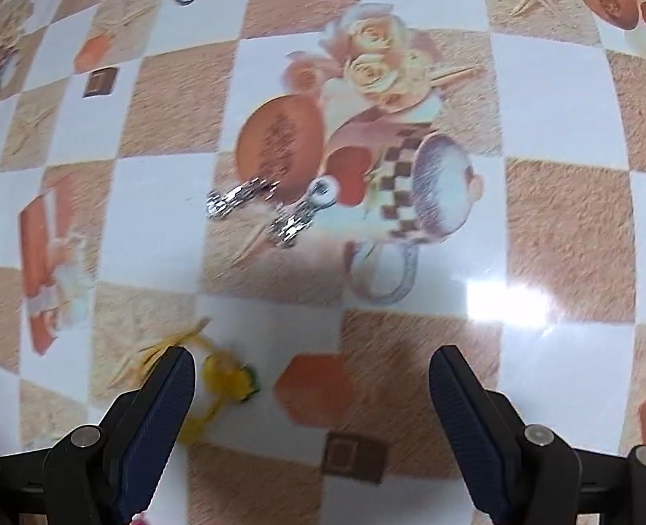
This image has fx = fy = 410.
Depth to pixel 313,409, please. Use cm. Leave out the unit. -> 16.2
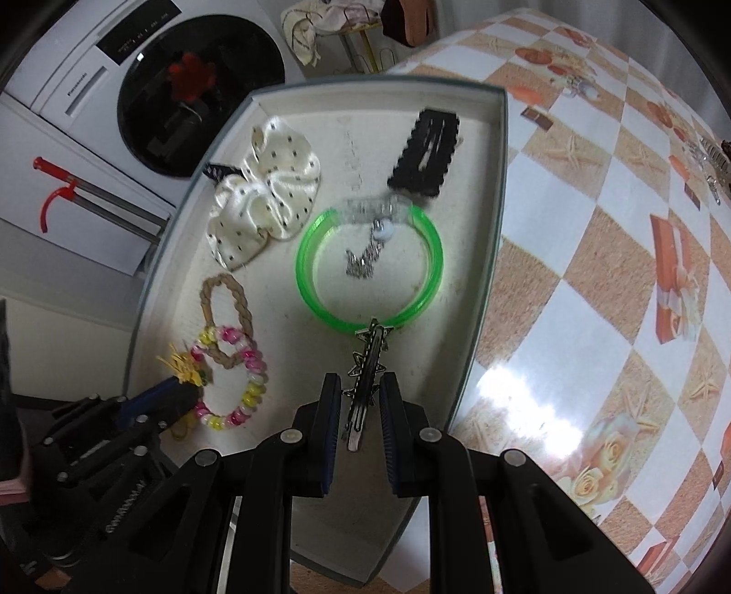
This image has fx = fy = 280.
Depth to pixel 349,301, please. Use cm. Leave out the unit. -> 15.0
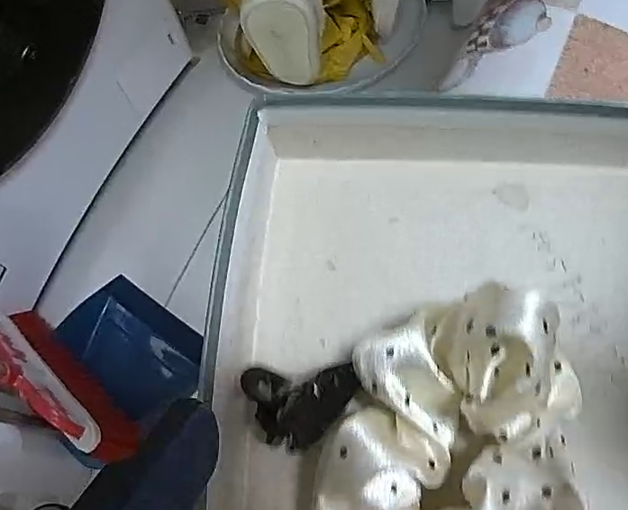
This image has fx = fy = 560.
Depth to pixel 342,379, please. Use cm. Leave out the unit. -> 16.0
